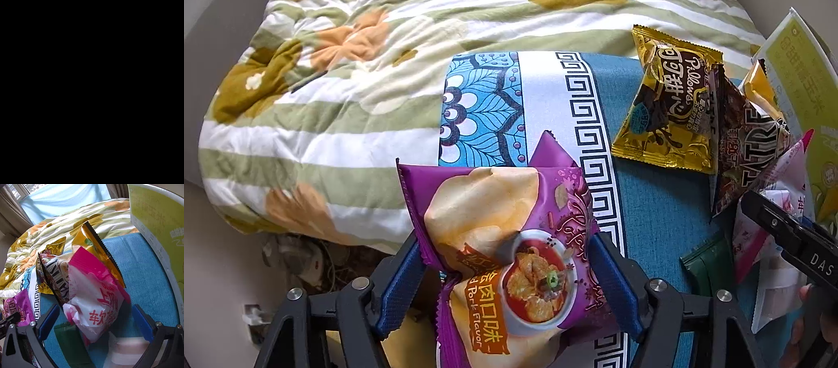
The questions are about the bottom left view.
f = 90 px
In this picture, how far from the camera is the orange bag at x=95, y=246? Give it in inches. approx. 4.2 inches
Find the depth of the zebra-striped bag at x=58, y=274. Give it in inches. approx. 3.8 inches
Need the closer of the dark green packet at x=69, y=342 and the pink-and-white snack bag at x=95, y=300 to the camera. the pink-and-white snack bag
